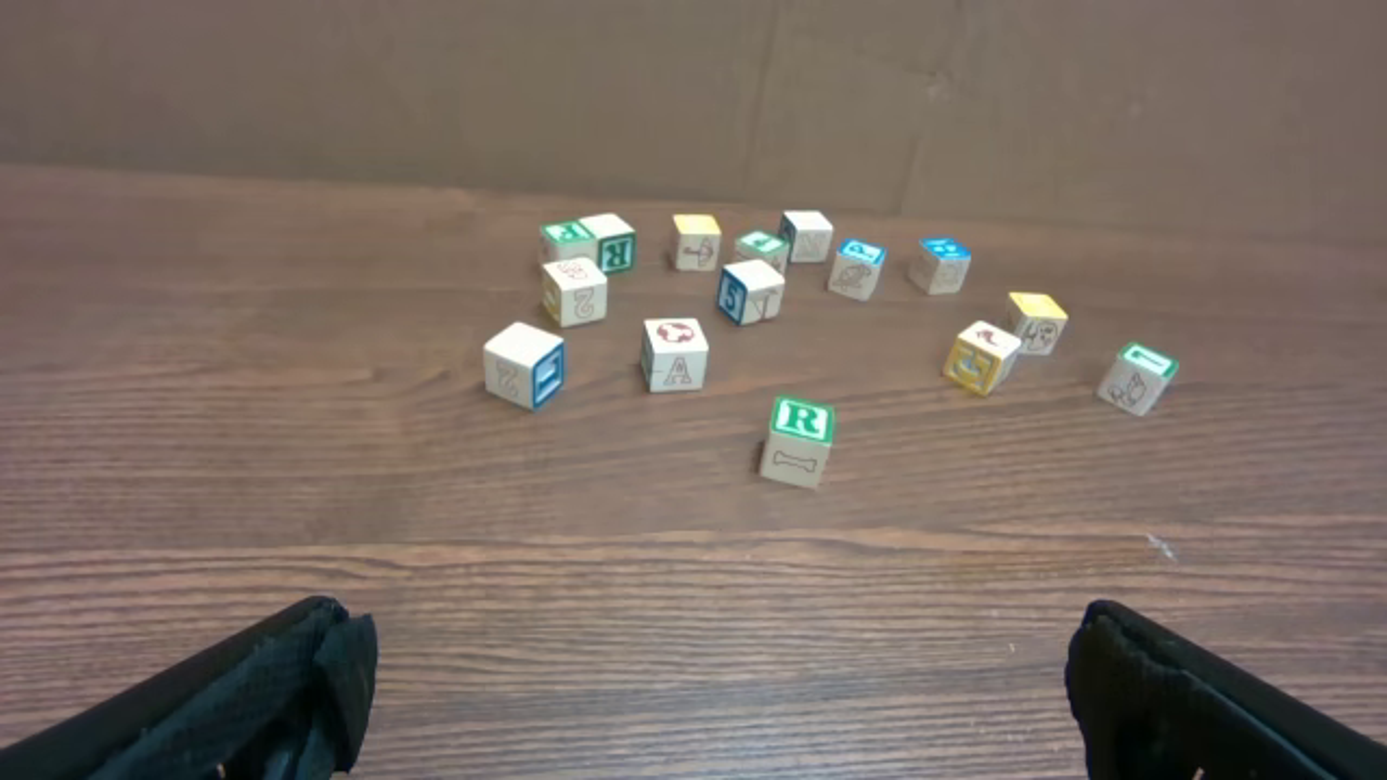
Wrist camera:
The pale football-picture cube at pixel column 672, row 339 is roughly 0.035 metres across.
